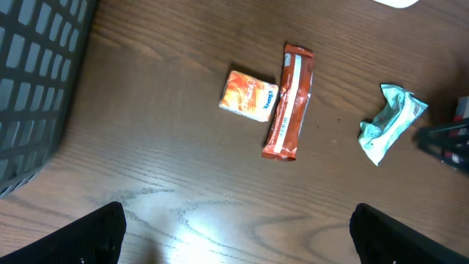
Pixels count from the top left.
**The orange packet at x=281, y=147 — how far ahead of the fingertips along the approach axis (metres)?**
Close to 0.233 m.

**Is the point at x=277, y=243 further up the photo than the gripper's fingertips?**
No.

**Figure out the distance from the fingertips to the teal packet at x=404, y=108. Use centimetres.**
I estimate 39.7 cm.

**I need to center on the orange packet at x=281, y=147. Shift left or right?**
Right for the orange packet at x=281, y=147.

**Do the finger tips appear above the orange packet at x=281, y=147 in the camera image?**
No.

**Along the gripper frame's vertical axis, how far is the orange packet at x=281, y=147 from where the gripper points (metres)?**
Shift 0.101 m down.

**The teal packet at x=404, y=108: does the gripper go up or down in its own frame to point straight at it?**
Move the gripper down.

